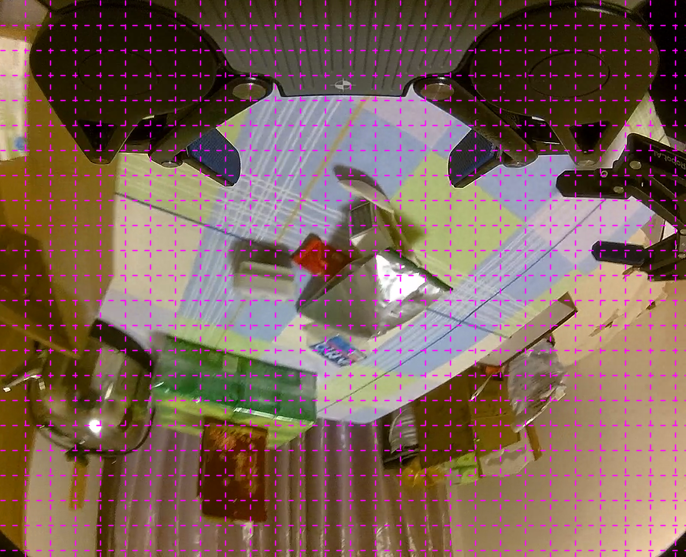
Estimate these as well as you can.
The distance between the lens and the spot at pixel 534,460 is one hundred four centimetres.
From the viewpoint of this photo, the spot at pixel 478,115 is seven centimetres away.
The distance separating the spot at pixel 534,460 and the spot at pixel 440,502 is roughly forty-five centimetres.
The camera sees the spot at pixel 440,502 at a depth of one hundred seven centimetres.
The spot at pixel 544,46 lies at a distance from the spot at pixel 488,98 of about two centimetres.
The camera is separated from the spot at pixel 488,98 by six centimetres.
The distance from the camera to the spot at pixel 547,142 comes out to seven centimetres.
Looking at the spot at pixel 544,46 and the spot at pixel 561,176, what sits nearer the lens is the spot at pixel 544,46.
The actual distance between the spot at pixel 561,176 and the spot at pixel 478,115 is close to twenty-nine centimetres.
